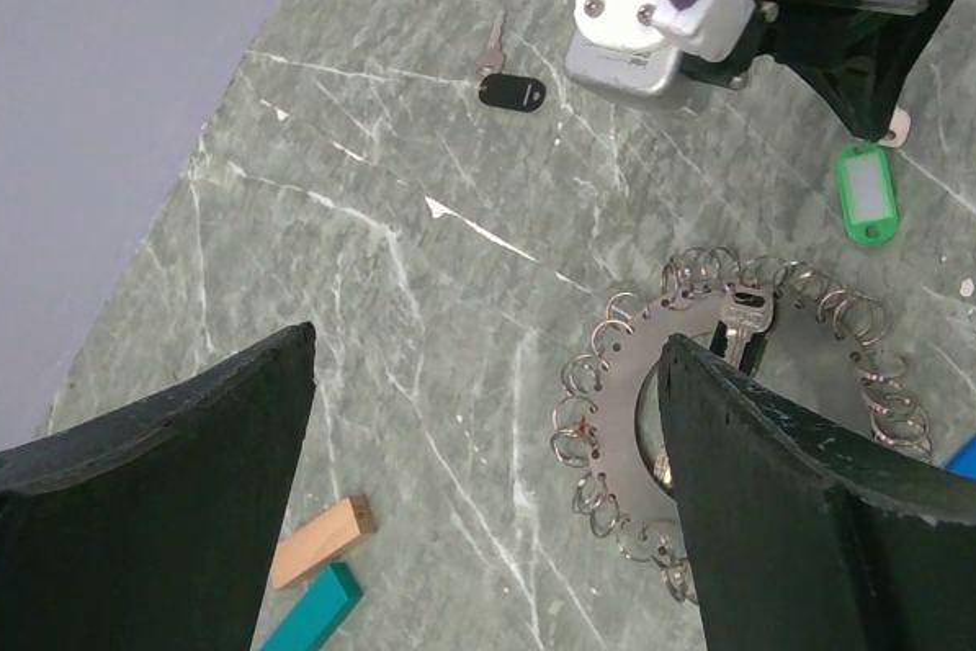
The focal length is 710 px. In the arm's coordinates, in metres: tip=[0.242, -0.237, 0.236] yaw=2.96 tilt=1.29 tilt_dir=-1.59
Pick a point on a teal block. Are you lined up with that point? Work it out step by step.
Teal block: pixel (314, 610)
Spot straight below the gripper: (732, 447)
Error right in the picture: about -0.248 m
Error up in the picture: about -0.085 m
Picture right, in the arm's axes = (cos(yaw), sin(yaw)) = (cos(2.96), sin(2.96)) = (-0.984, 0.181)
Picture up, in the arm's axes = (-sin(yaw), cos(yaw)) = (-0.181, -0.984)
Move = error right * picture right + error up * picture up = -0.248 * (-0.984, 0.181) + (-0.085) * (-0.181, -0.984) = (0.259, 0.039) m
Goal = tip + move = (0.242, -0.237) + (0.259, 0.039) = (0.501, -0.198) m
Distance to move = sqrt(0.259^2 + 0.039^2) = 0.262 m
Lined up (within 0.02 m)? 0.262 >= 0.02, so no
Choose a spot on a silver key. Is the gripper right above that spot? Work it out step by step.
Silver key: pixel (743, 323)
Spot straight below the gripper: (732, 447)
Error right in the picture: about 0.012 m
Error up in the picture: about 0.055 m
Picture right, in the arm's axes = (cos(yaw), sin(yaw)) = (cos(2.96), sin(2.96)) = (-0.984, 0.181)
Picture up, in the arm's axes = (-sin(yaw), cos(yaw)) = (-0.181, -0.984)
Move = error right * picture right + error up * picture up = 0.012 * (-0.984, 0.181) + 0.055 * (-0.181, -0.984) = (-0.022, -0.052) m
Goal = tip + move = (0.242, -0.237) + (-0.022, -0.052) = (0.220, -0.289) m
Distance to move = sqrt((-0.022)^2 + (-0.052)^2) = 0.056 m
Lined up (within 0.02 m)? 0.056 >= 0.02, so no
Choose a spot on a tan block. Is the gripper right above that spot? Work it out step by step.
Tan block: pixel (319, 540)
Spot straight below the gripper: (732, 447)
Error right in the picture: about -0.246 m
Error up in the picture: about -0.046 m
Picture right, in the arm's axes = (cos(yaw), sin(yaw)) = (cos(2.96), sin(2.96)) = (-0.984, 0.181)
Picture up, in the arm's axes = (-sin(yaw), cos(yaw)) = (-0.181, -0.984)
Move = error right * picture right + error up * picture up = -0.246 * (-0.984, 0.181) + (-0.046) * (-0.181, -0.984) = (0.250, 0.001) m
Goal = tip + move = (0.242, -0.237) + (0.250, 0.001) = (0.492, -0.236) m
Distance to move = sqrt(0.250^2 + 0.001^2) = 0.250 m
Lined up (within 0.02 m)? 0.250 >= 0.02, so no
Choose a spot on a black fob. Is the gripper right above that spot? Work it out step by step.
Black fob: pixel (509, 92)
Spot straight below the gripper: (732, 447)
Error right in the picture: about -0.117 m
Error up in the picture: about 0.223 m
Picture right, in the arm's axes = (cos(yaw), sin(yaw)) = (cos(2.96), sin(2.96)) = (-0.984, 0.181)
Picture up, in the arm's axes = (-sin(yaw), cos(yaw)) = (-0.181, -0.984)
Move = error right * picture right + error up * picture up = -0.117 * (-0.984, 0.181) + 0.223 * (-0.181, -0.984) = (0.075, -0.241) m
Goal = tip + move = (0.242, -0.237) + (0.075, -0.241) = (0.317, -0.478) m
Distance to move = sqrt(0.075^2 + (-0.241)^2) = 0.252 m
Lined up (within 0.02 m)? 0.252 >= 0.02, so no
